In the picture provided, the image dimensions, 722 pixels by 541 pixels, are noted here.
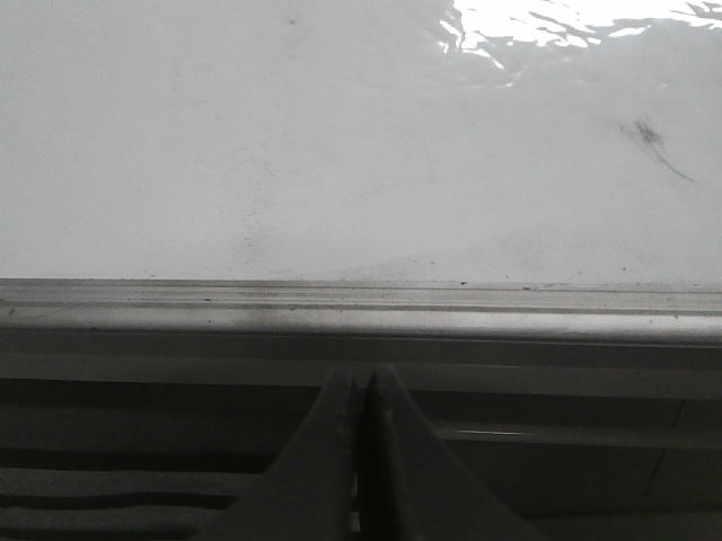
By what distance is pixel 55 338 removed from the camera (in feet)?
0.741

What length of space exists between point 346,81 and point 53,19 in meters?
0.133

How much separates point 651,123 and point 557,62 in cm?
4.2

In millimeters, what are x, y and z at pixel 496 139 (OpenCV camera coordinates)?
(52, -42, 216)

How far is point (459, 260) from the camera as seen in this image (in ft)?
0.698

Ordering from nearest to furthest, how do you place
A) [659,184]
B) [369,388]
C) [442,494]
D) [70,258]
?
[442,494] → [369,388] → [659,184] → [70,258]

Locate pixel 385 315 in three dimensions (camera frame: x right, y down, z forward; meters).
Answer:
(0.009, 0.025, 0.211)

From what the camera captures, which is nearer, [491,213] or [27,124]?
[491,213]

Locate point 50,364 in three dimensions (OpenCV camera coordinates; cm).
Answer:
(-13.0, 4.9, 23.4)

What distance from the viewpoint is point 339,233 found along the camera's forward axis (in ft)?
0.720

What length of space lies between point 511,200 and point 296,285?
0.090 m

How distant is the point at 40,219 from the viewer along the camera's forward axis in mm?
235

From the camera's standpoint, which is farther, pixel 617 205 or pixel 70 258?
pixel 70 258

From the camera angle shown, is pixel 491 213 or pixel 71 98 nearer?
pixel 491 213

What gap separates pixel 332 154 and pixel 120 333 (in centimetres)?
11.0

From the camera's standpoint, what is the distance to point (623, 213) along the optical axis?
20.7 centimetres

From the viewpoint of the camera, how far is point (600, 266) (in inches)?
8.12

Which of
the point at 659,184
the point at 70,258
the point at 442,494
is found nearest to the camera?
the point at 442,494

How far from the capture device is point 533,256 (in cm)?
21.0

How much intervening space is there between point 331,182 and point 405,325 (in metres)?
0.064

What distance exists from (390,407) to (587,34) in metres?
0.184

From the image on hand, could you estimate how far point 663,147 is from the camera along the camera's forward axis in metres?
0.208

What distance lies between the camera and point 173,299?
0.734 feet
